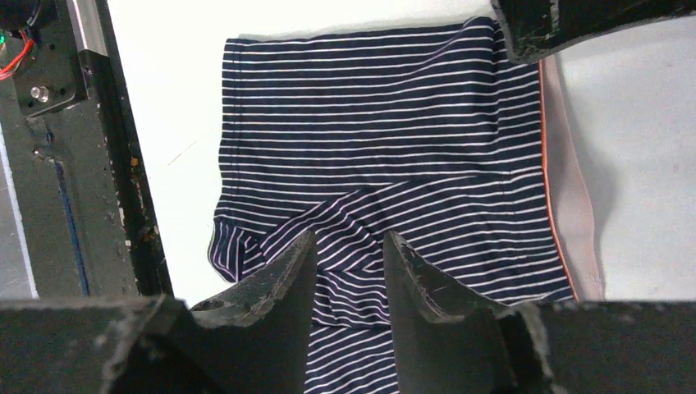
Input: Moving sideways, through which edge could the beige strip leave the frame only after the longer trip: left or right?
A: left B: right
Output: A
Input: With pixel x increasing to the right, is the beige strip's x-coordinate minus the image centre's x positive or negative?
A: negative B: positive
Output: B
